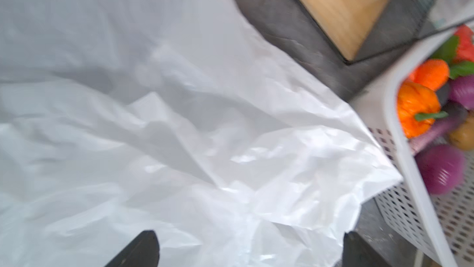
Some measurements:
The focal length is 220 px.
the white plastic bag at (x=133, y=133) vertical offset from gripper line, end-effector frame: 0.010 metres up
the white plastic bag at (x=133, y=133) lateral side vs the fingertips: left
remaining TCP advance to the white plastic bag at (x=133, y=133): 0.073 metres
